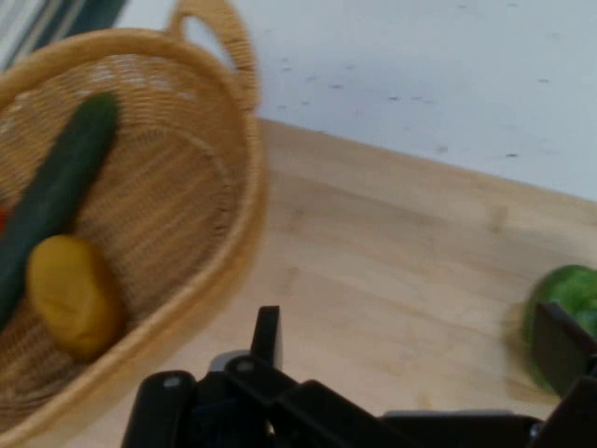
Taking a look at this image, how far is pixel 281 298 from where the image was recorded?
15.94 inches

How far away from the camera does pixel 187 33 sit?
1.770 ft

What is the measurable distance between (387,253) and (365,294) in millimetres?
35

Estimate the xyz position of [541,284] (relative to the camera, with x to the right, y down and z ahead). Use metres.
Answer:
(0.147, 0.037, 0.345)

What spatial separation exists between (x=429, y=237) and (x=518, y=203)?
68mm

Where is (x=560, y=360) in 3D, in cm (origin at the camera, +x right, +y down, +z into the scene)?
(6.9, 3.7, 15.2)

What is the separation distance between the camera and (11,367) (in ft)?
1.369

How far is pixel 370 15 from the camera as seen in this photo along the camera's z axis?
1.660 feet

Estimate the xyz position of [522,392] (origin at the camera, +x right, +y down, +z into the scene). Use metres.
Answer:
(0.137, 0.104, 0.349)

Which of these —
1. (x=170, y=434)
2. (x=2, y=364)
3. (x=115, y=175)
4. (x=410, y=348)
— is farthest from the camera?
(x=115, y=175)

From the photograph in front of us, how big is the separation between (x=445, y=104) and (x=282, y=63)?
14.9 cm

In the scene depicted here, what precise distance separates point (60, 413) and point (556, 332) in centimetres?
28.8

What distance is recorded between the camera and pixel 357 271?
40.4 cm

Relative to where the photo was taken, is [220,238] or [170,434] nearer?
[170,434]

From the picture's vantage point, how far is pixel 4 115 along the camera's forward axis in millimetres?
481

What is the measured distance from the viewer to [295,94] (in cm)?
48.4

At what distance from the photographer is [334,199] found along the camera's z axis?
43.2cm

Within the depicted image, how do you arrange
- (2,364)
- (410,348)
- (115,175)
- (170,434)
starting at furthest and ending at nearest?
1. (115,175)
2. (2,364)
3. (410,348)
4. (170,434)

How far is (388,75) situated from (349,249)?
0.161 meters

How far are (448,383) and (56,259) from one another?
27.4 centimetres

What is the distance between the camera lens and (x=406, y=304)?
1.272 ft
